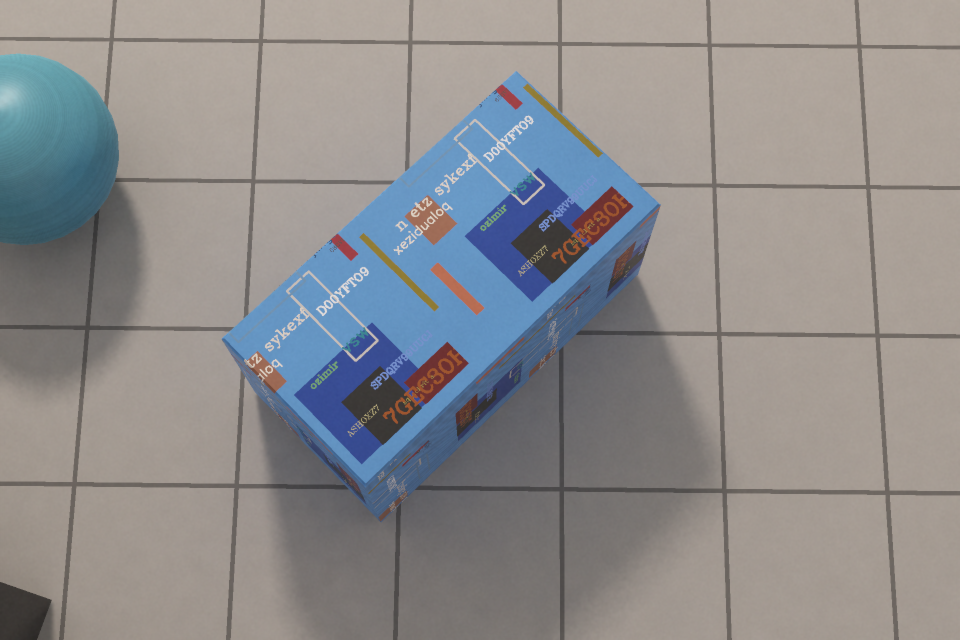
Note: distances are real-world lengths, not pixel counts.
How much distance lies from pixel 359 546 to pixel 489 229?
0.126 meters

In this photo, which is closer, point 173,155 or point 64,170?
point 64,170

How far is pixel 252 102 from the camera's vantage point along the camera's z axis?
57.6cm

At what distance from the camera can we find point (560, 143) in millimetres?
491

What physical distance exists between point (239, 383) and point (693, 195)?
18.1cm

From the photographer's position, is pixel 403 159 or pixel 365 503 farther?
pixel 403 159

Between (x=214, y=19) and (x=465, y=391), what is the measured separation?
0.205 meters

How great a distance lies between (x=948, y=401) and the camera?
54.5 centimetres

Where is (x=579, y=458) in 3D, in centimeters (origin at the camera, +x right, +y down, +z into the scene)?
(3.5, 4.9, 53.9)

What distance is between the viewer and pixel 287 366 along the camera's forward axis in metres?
0.471

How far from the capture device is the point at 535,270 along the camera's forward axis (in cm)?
47.9

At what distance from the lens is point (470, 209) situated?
48.5 centimetres

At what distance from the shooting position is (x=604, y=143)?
22.51 inches

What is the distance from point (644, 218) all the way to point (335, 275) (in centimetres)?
10.0

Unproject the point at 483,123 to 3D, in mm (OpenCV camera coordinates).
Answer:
(1, -64, 493)

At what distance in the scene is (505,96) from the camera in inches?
19.49

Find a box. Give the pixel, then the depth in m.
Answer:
[446,294], 0.477 m

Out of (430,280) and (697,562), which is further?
(697,562)
